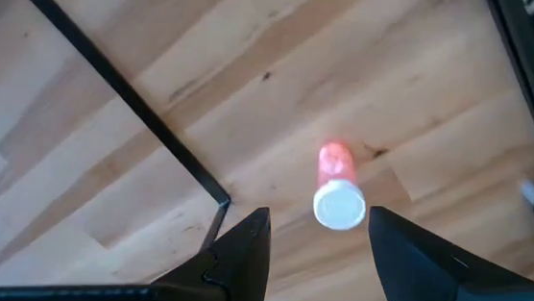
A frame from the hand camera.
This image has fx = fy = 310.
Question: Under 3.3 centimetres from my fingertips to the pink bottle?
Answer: nope

